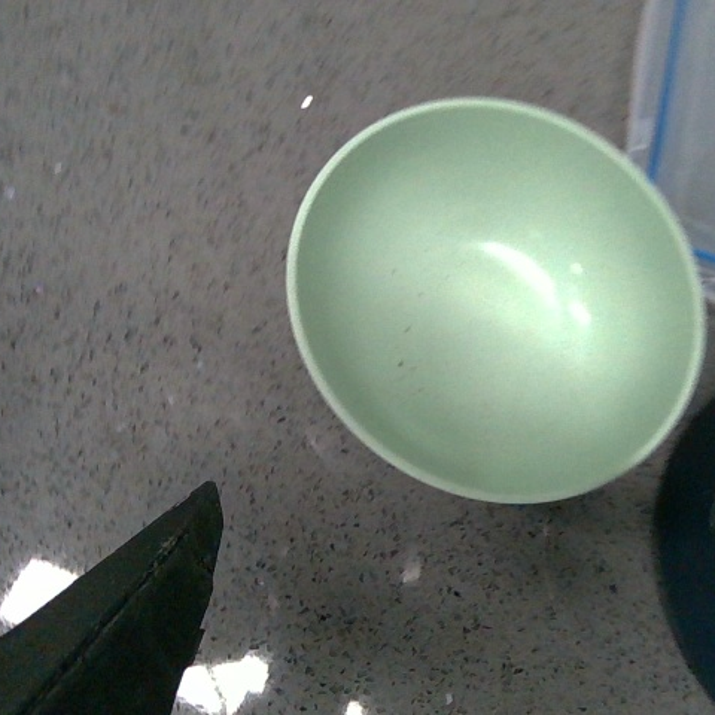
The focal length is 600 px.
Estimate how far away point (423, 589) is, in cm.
20.8
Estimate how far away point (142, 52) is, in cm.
24.5
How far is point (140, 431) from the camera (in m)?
0.205
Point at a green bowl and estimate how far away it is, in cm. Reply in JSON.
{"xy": [496, 298], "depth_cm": 23.0}
